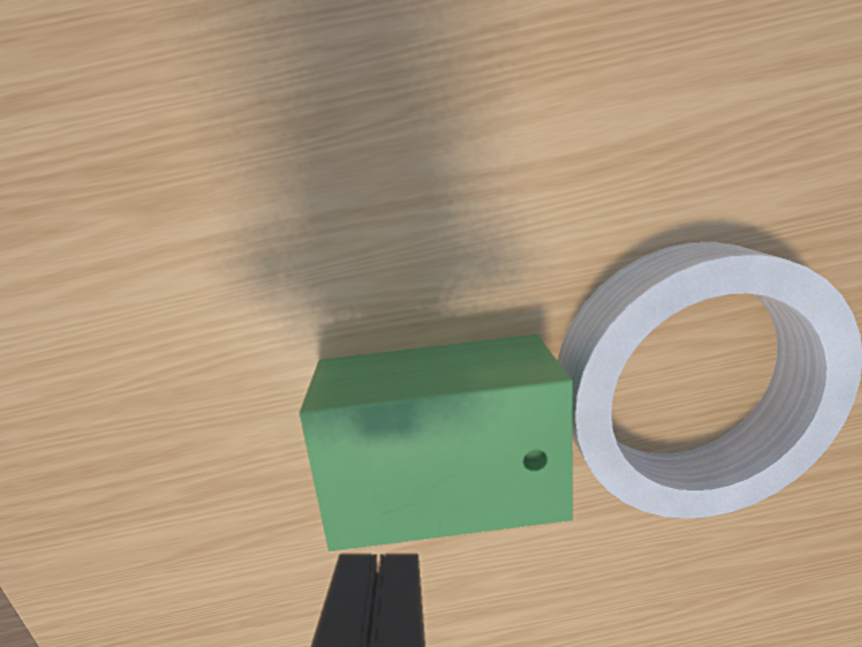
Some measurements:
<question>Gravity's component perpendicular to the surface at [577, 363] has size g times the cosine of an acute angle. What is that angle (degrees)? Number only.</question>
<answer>90</answer>
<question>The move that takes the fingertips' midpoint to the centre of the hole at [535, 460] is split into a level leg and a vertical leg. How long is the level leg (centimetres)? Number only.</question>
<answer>5</answer>
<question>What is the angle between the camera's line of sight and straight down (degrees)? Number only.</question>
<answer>19</answer>
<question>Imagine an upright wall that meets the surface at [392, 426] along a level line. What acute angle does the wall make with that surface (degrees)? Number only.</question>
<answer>90</answer>
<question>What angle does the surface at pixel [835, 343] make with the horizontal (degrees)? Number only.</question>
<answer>0</answer>
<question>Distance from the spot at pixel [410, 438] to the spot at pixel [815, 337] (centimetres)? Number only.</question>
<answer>14</answer>
